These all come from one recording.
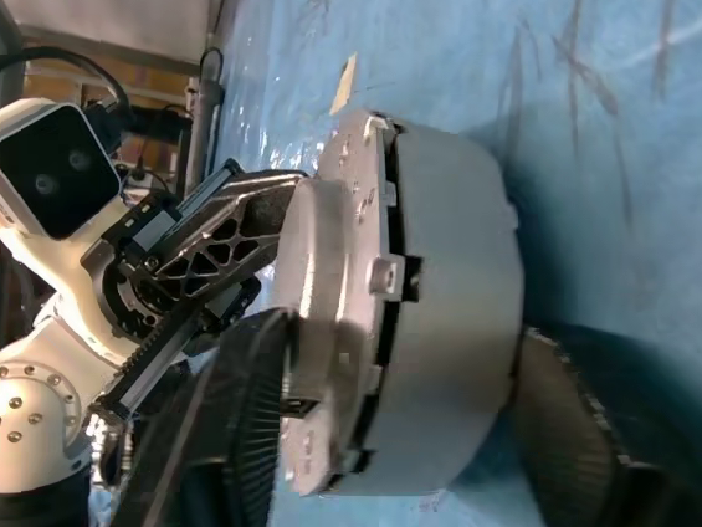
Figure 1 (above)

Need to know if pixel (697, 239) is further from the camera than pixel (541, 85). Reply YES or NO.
NO

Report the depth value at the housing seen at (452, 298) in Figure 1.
3.4 inches

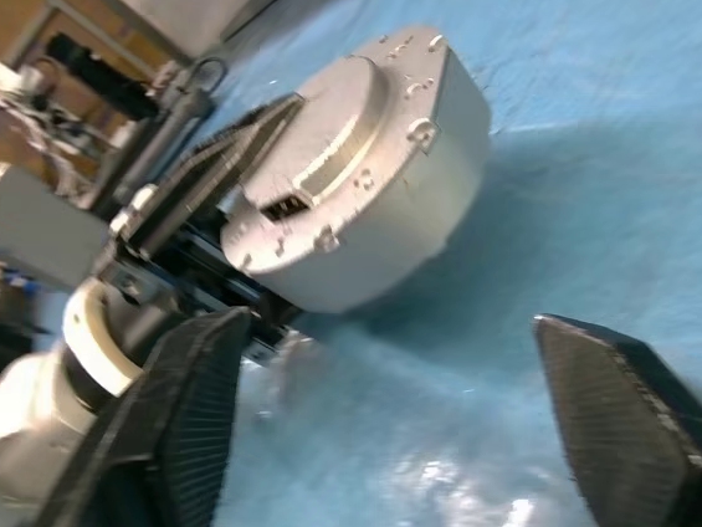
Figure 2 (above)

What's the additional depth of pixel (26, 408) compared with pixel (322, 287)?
1.9 inches

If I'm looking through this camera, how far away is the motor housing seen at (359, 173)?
4.7 inches

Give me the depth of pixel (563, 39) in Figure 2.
8.1 inches

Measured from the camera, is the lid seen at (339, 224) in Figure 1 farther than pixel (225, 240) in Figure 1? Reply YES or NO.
NO

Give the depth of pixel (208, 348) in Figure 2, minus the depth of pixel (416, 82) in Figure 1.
-3.2 inches

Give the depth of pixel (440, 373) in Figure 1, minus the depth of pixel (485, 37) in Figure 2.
-6.4 inches

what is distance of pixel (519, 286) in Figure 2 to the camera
6.1 inches

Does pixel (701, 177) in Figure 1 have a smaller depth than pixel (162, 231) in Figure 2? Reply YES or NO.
YES

